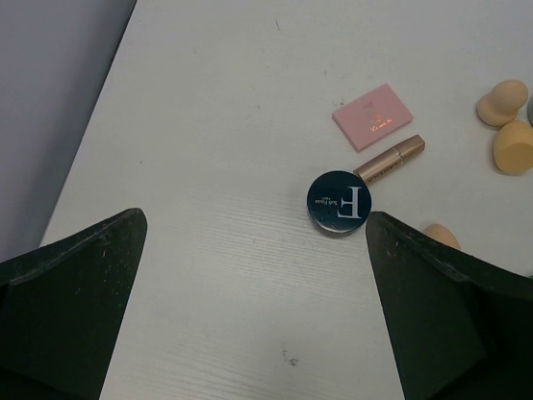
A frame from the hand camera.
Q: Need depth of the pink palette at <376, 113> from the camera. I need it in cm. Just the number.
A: 41.3
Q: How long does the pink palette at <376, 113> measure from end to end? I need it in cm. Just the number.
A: 7.4
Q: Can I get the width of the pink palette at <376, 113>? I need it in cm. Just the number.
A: 5.1
